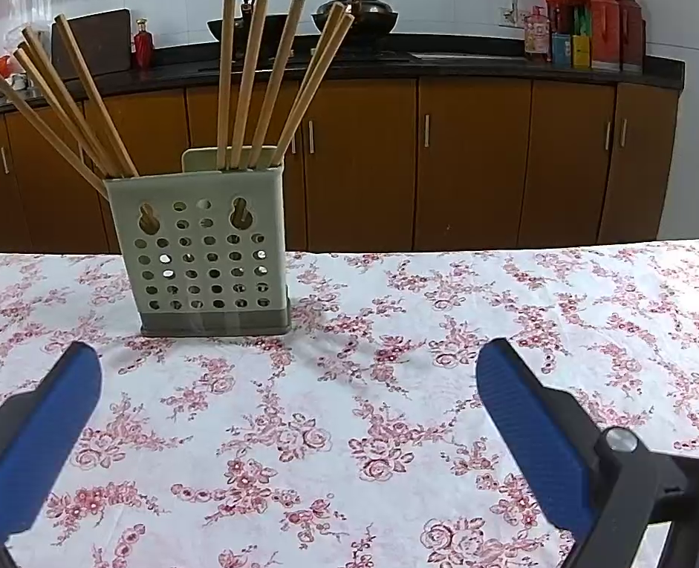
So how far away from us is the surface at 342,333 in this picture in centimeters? 37.9 centimeters
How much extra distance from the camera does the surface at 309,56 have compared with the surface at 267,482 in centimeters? 116.5 centimeters
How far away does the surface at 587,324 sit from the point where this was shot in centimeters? 38.2 centimeters
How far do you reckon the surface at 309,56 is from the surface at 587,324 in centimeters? 135.9 centimeters
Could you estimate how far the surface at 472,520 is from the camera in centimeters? 22.5 centimeters
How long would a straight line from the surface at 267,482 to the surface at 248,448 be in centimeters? 3.0 centimeters
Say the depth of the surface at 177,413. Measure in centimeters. 28.9 centimeters
